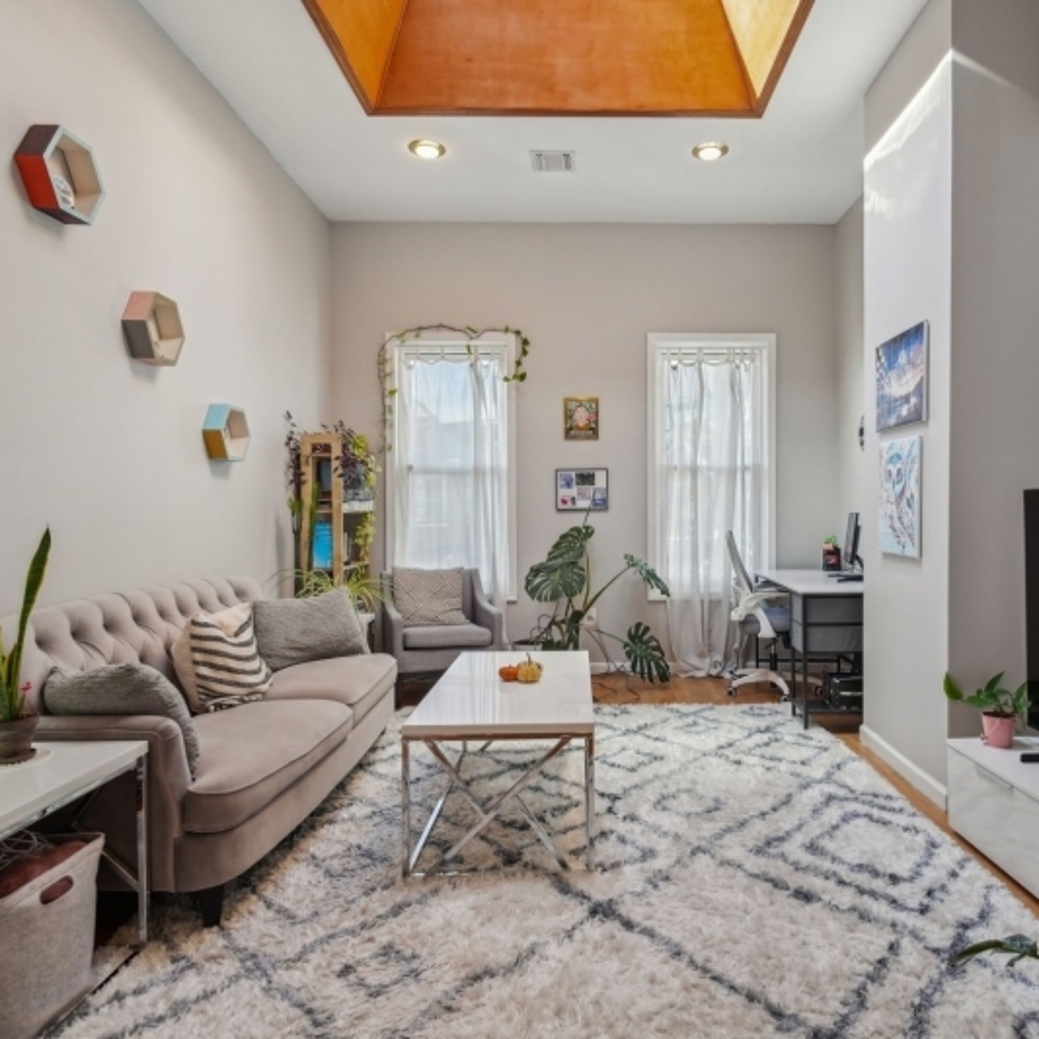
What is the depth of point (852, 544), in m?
4.441
